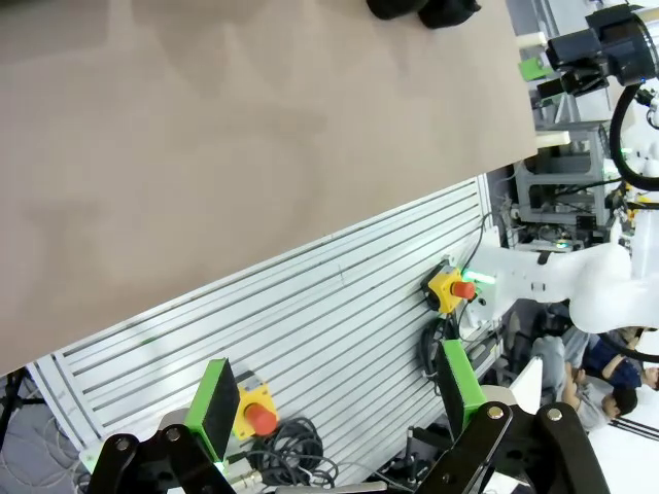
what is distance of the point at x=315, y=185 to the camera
45.3 cm
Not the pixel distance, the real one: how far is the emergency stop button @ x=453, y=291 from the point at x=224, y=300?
47.4 cm
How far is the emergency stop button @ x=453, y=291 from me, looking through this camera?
76.8 cm
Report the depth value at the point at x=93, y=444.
41.7 cm
